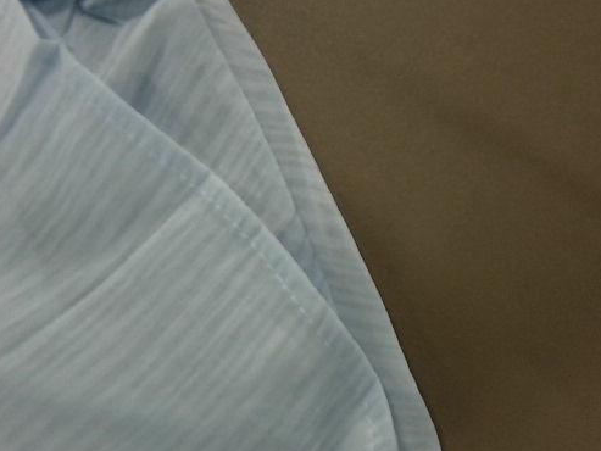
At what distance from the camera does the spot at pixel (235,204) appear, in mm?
158 mm.
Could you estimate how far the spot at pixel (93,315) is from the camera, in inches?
About 6.3 in.
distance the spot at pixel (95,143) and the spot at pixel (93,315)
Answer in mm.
Best guess: 50 mm.
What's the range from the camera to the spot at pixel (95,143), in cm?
About 16.6 cm from the camera.
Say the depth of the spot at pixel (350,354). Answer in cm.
Around 15.3 cm.
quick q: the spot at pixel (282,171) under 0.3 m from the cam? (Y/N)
Y.
